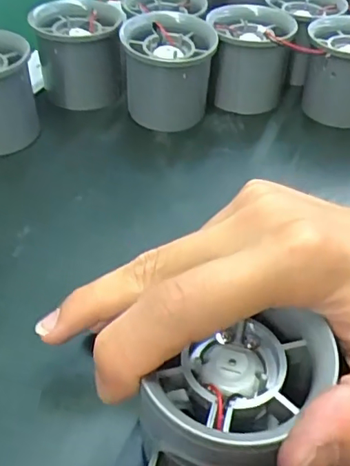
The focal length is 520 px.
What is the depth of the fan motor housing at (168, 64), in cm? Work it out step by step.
Opposite edges: (168, 11), (168, 132)
Real size ≈ 7.3 cm
Size in the image = 132 - 11 = 121 px
Distance from the camera = focal length * real size / size in the image = 520 * 7.3 / 121 = 31.4 cm
